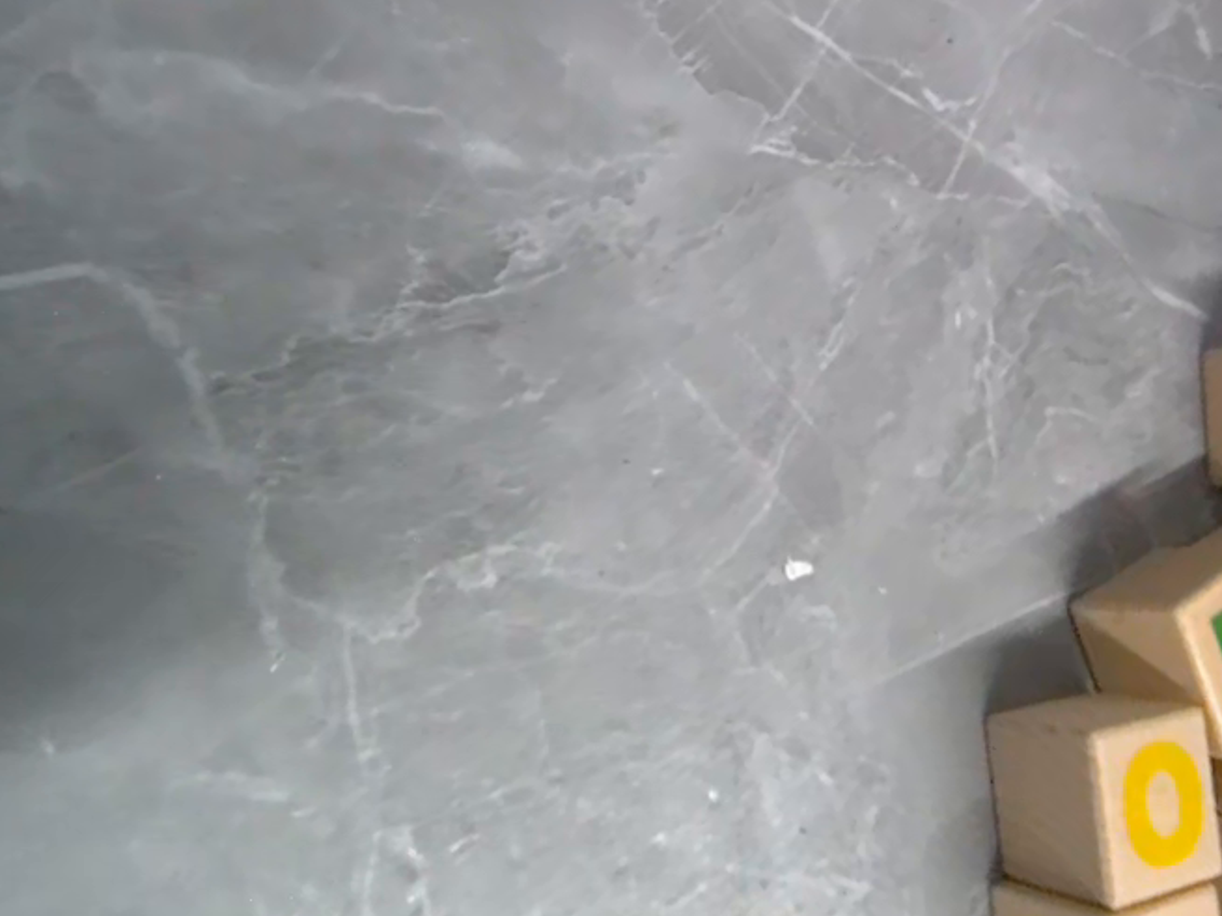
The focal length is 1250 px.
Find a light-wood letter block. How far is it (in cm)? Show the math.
Position in the image: (1097, 765)
Opposite edges: (995, 817), (1211, 785)
Size in pixels = sqrt((1211 - 995)^2 + (817 - 785)^2) = 218 px
True size: about 4.0 cm
Depth = focal length * true size / size in pixels = 1250 * 4.0 / 218 = 22.9 cm
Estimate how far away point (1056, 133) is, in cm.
28.5
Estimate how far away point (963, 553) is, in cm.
25.2
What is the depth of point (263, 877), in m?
0.184
